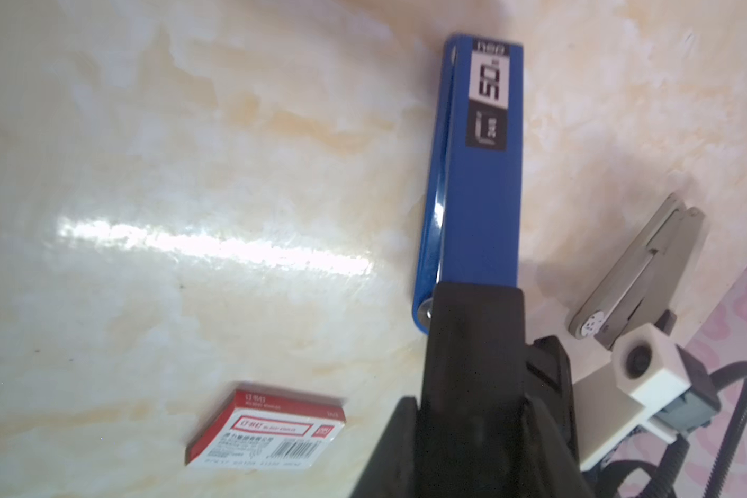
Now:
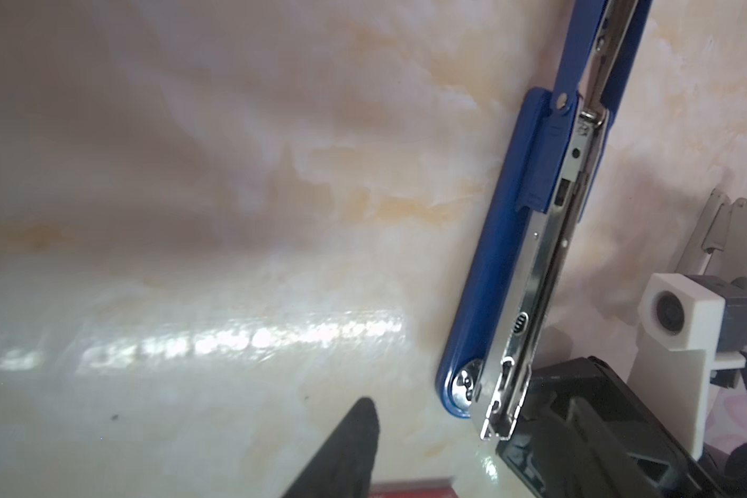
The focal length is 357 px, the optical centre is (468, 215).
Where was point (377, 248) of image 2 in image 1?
[267, 160]
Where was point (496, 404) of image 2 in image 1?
moved
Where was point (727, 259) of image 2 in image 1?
[664, 264]
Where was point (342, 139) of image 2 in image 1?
[229, 36]
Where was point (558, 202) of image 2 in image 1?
moved
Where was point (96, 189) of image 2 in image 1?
out of view
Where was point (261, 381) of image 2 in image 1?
[130, 259]
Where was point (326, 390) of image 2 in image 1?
[204, 285]
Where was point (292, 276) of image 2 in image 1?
[166, 165]
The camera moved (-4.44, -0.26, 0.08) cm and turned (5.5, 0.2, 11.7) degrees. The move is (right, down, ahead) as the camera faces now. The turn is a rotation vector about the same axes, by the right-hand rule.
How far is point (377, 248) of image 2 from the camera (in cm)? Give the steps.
Match in image 1: (267, 160)
Lens distortion: small
With the camera's turn undone = (267, 160) rotated by (-5.5, -0.2, -11.7) degrees = (263, 236)
Disparity in x = 263 - 377 = -114 px
Pixels from centre = 263 - 468 = -205 px
Depth = (focal length * move right - pixels from centre * move ahead) / disparity = (357 * (-4.44) - (-205) * 0.08) / (-114) = (-1585.08 - (-16.4)) / (-114) = -1568.68 / (-114) = 13.8 cm
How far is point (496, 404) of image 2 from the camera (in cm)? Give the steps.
Match in image 1: it moved, so can't triangulate
Depth by eye: about 18.1 cm
